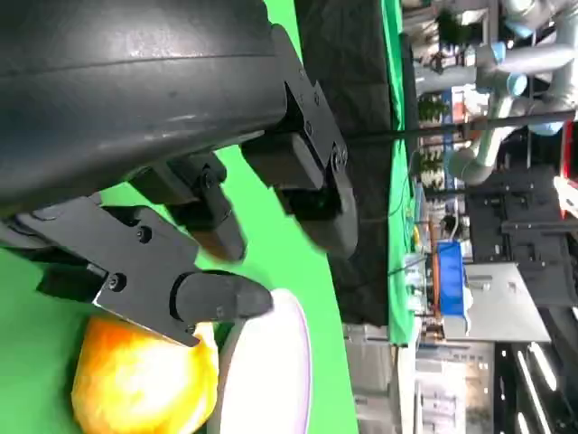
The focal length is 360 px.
> is there a plate here
yes
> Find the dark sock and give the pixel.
dark sock not visible
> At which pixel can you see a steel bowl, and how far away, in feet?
not in the image
